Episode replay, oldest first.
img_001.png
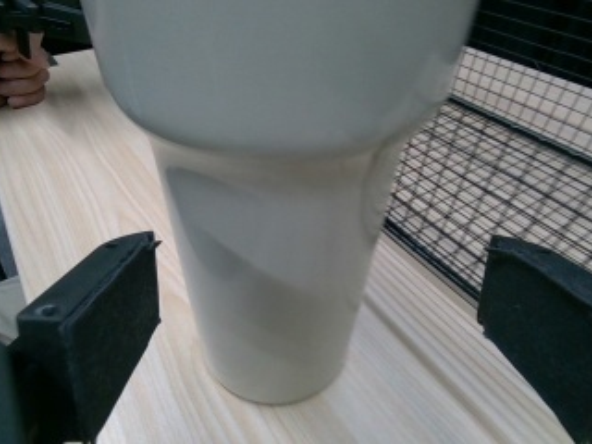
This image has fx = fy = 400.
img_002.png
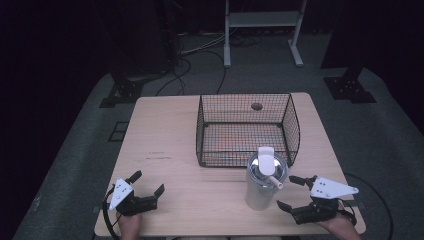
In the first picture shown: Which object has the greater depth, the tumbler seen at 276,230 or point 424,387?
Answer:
point 424,387
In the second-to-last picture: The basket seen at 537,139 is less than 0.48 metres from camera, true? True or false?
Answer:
true
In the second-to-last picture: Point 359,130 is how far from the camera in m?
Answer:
0.090
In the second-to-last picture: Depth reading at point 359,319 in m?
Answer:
0.228
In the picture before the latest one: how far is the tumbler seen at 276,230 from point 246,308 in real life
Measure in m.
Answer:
0.040
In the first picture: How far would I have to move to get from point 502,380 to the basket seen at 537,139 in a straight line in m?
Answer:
0.259
